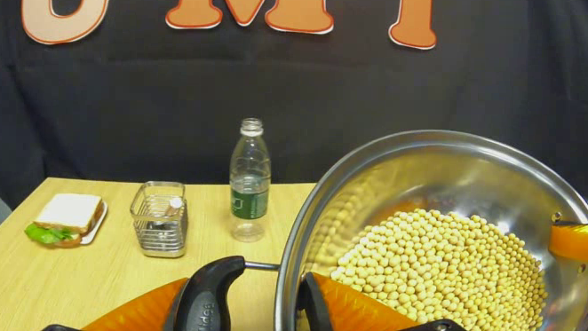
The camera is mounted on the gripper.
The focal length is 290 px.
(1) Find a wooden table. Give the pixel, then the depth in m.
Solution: (29, 287), 0.25 metres
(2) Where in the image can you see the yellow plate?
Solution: I can't answer that: there isn't a yellow plate in the photo.
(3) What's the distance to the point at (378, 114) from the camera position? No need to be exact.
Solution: 0.70 metres
